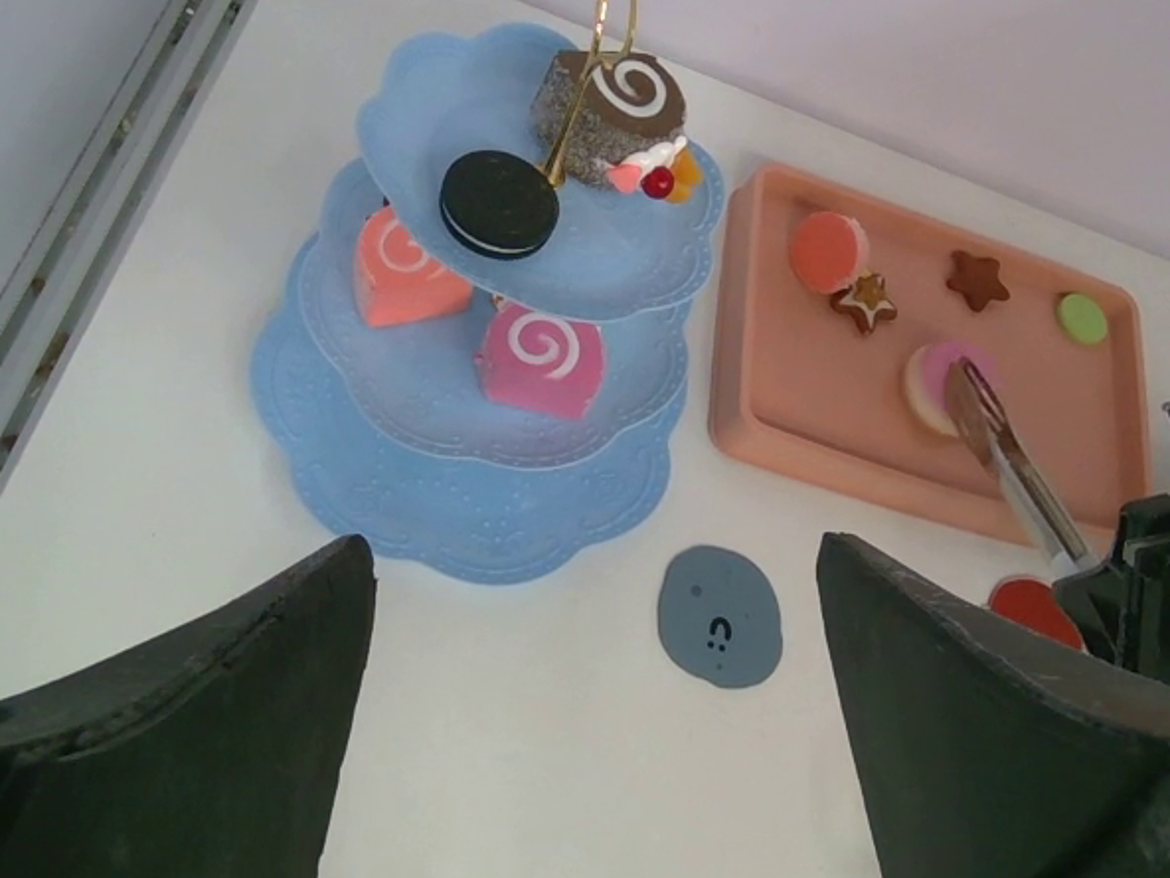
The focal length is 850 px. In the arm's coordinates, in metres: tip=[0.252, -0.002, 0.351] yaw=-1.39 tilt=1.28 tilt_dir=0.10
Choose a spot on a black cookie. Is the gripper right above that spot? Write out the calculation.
Black cookie: pixel (495, 202)
Spot straight below the gripper: (423, 720)
Gap right in the picture ≈ -0.006 m, ignoring height (the point only appears right of the landing spot because of the viewpoint)
Gap up in the picture ≈ 0.173 m
Picture right, in the arm's axes = (cos(yaw), sin(yaw)) = (cos(-1.39), sin(-1.39)) = (0.180, -0.984)
Picture up, in the arm's axes = (-sin(yaw), cos(yaw)) = (0.984, 0.180)
Move = gap right × picture right + gap up × picture up = -0.006 × (0.180, -0.984) + 0.173 × (0.984, 0.180) = (0.169, 0.037) m
New position = tip + move = (0.252, -0.002) + (0.169, 0.037) = (0.421, 0.035) m
Length of the move = √(0.169² + 0.037²) = 0.173 m
Lined up (within 0.02 m)? 0.173 ≥ 0.02, so no
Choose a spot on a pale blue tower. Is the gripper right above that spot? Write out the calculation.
Pale blue tower: pixel (435, 511)
Spot straight below the gripper: (423, 720)
Gap right in the picture ≈ -0.003 m
Gap up in the picture ≈ 0.116 m
Picture right, in the arm's axes = (cos(yaw), sin(yaw)) = (cos(-1.39), sin(-1.39)) = (0.180, -0.984)
Picture up, in the arm's axes = (-sin(yaw), cos(yaw)) = (0.984, 0.180)
Move = gap right × picture right + gap up × picture up = -0.003 × (0.180, -0.984) + 0.116 × (0.984, 0.180) = (0.114, 0.024) m
New position = tip + move = (0.252, -0.002) + (0.114, 0.024) = (0.366, 0.022) m
Length of the move = √(0.114² + 0.024²) = 0.116 m
Lined up (within 0.02 m)? 0.116 ≥ 0.02, so no
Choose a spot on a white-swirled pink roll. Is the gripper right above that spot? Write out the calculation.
White-swirled pink roll: pixel (540, 356)
Spot straight below the gripper: (423, 720)
Gap right in the picture ≈ 0.030 m
Gap up in the picture ≈ 0.153 m
Picture right, in the arm's axes = (cos(yaw), sin(yaw)) = (cos(-1.39), sin(-1.39)) = (0.180, -0.984)
Picture up, in the arm's axes = (-sin(yaw), cos(yaw)) = (0.984, 0.180)
Move = gap right × picture right + gap up × picture up = 0.030 × (0.180, -0.984) + 0.153 × (0.984, 0.180) = (0.156, -0.002) m
New position = tip + move = (0.252, -0.002) + (0.156, -0.002) = (0.408, -0.004) m
Length of the move = √(0.156² + (-0.002)²) = 0.156 m
Lined up (within 0.02 m)? 0.156 ≥ 0.02, so no
